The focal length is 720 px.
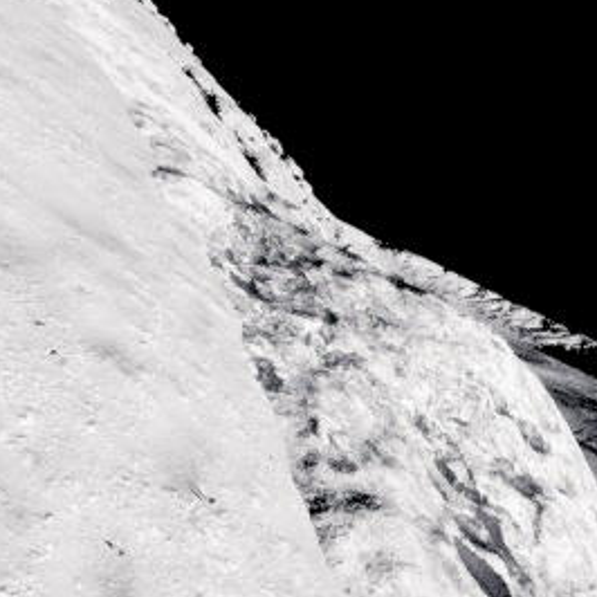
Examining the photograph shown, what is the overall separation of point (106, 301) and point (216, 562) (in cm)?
249

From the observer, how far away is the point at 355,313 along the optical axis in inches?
418

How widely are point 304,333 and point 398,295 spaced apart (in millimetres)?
2643

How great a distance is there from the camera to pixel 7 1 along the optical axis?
12.0 metres

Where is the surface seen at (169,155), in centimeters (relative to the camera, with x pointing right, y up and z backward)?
(-225, 247, -1197)

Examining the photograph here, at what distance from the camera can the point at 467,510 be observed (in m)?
9.29

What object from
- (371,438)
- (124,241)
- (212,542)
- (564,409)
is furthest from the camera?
(564,409)

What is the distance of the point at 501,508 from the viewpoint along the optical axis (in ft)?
31.8

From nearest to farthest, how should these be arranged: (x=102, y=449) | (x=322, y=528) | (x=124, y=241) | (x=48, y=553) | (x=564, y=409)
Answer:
(x=48, y=553), (x=102, y=449), (x=322, y=528), (x=124, y=241), (x=564, y=409)

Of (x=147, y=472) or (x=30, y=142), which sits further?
(x=30, y=142)

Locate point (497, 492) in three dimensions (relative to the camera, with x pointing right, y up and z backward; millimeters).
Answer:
(2357, -2363, -9800)

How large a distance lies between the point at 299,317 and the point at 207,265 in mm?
1389

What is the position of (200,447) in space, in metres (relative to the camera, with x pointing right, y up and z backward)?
(-0.84, -1.21, -5.97)

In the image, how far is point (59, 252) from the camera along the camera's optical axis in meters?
6.42

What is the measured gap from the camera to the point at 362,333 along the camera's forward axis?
33.6ft

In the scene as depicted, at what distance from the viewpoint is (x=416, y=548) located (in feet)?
23.6

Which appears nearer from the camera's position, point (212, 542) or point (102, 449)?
point (102, 449)

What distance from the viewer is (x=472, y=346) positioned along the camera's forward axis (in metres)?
11.7

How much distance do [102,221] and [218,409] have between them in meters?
2.59

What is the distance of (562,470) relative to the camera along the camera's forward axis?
11687 millimetres

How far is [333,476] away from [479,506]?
2.87m

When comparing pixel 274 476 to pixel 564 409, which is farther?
pixel 564 409

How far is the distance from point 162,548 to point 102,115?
8213 millimetres
